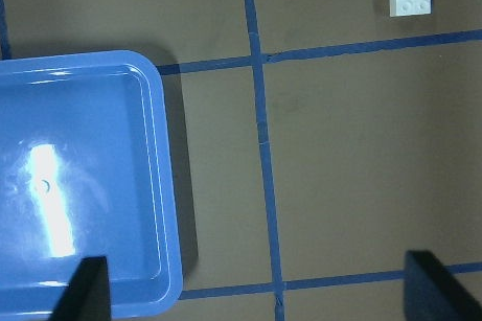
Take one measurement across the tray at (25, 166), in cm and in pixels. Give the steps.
Actual size ≈ 26.1 cm
Opposite edges: (15, 60), (32, 317)
Size in pixels = √((32 - 15)² + (317 - 60)²) = 258 px
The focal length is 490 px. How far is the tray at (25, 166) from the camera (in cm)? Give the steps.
Depth = focal length · actual size / size in pixels = 490 · 26.1 / 258 = 49.6 cm
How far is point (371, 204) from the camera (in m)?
0.495
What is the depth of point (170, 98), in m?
0.485
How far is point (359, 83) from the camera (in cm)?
47.9
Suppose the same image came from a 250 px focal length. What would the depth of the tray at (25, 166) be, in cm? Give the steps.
Depth = focal length · actual size / size in pixels = 250 · 26.1 / 258 = 25.3 cm
